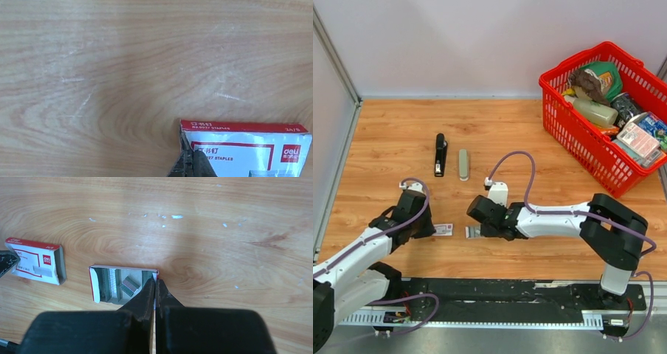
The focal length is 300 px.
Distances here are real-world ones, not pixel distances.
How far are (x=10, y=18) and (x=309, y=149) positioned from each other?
161mm

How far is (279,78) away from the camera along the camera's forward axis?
15.0cm

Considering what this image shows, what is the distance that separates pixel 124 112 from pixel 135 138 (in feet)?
0.047

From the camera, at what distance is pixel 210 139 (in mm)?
144

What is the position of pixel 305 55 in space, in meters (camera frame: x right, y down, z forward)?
(0.076, -0.017, 0.148)

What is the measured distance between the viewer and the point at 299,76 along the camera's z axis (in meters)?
0.150

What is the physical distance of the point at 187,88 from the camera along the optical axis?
14.6 centimetres

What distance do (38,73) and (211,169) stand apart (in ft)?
0.280

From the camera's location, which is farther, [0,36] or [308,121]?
[308,121]

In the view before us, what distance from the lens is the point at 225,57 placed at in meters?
0.145

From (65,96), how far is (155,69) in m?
0.042

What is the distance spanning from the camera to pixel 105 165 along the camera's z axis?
0.492ft

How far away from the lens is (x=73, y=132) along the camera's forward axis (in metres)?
0.145

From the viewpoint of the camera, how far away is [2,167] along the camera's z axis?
0.477ft

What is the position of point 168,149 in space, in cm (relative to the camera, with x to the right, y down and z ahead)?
(0.7, 3.1, 15.2)

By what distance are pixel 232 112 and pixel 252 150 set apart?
0.022 meters

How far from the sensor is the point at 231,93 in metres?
0.149

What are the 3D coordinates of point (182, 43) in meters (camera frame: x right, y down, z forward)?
(0.012, -0.021, 0.142)

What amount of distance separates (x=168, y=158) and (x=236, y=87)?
0.164ft
